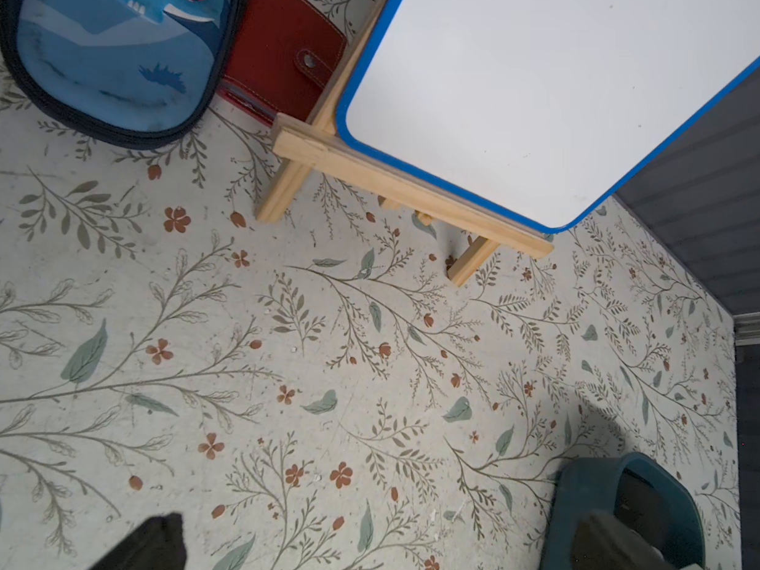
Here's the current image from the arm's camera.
Nudging the blue case at (120, 10) so it sits further from the image's vertical centre line means moving it which way, left or right?
Answer:
Left.
Does moving the blue case at (120, 10) to the image centre require decreasing its x-coordinate?
Answer:
No.
Relative to the red wallet, is a rightward gripper move in the camera view a move toward or away from it?
Answer:
Away from.
